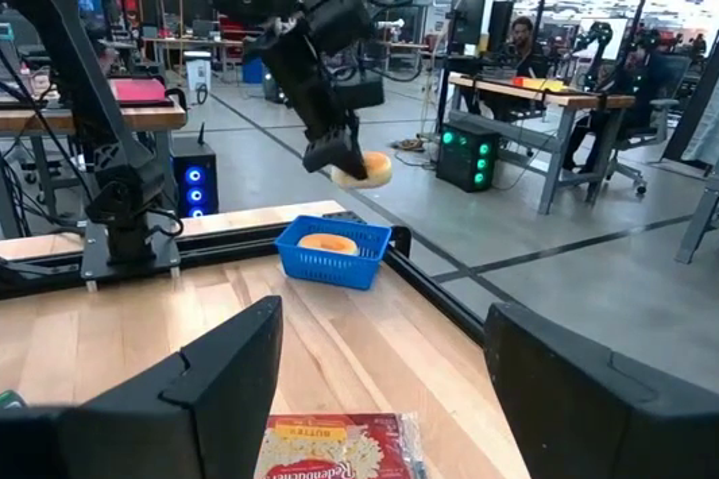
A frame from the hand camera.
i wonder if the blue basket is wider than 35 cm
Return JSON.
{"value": false}

